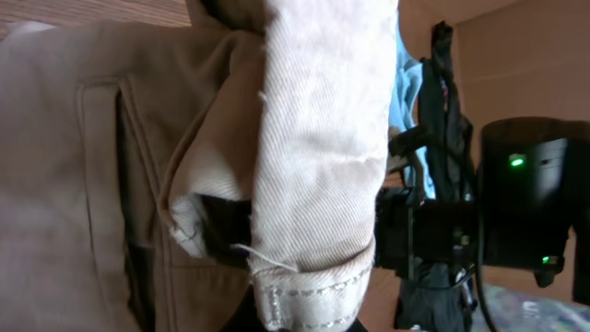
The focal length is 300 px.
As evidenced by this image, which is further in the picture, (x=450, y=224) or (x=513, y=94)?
(x=513, y=94)

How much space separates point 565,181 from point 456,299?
1.947 feet

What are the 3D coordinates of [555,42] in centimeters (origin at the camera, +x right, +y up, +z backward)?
(58.5, 28.0, -66.8)

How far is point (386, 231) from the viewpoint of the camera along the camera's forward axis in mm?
270

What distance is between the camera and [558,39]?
665mm

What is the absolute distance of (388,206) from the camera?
0.895 feet

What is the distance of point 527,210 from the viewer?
0.224 metres

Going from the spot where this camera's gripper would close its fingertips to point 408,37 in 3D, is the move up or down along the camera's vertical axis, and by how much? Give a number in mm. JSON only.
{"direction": "up", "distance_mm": 302}

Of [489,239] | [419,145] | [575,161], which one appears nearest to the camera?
[575,161]

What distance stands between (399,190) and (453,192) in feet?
1.462

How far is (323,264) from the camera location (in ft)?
0.209

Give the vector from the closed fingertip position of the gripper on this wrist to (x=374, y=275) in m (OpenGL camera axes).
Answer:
(0.128, -0.141, -0.386)

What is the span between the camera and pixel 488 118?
778 mm

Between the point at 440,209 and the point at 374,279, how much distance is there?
259mm

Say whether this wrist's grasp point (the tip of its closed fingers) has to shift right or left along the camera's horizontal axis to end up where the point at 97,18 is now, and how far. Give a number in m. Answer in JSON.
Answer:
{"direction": "left", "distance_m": 0.153}

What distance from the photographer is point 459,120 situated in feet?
2.347

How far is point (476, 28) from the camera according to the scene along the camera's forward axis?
0.771 metres

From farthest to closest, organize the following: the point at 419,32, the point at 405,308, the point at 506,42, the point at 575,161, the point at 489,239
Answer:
the point at 506,42, the point at 419,32, the point at 405,308, the point at 489,239, the point at 575,161

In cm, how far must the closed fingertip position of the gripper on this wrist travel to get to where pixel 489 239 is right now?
21.9

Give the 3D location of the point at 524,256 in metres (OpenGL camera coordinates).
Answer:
(0.180, -0.071, -0.233)

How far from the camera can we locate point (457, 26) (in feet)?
2.625

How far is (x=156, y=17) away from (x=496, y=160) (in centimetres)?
30.6

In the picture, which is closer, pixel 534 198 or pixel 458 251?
pixel 534 198

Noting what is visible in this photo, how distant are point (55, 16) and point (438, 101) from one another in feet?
2.184

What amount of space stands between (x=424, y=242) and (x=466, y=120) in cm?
60.0

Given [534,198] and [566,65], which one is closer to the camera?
[534,198]

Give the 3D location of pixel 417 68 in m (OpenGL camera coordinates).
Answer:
(0.245, 0.199, -0.603)
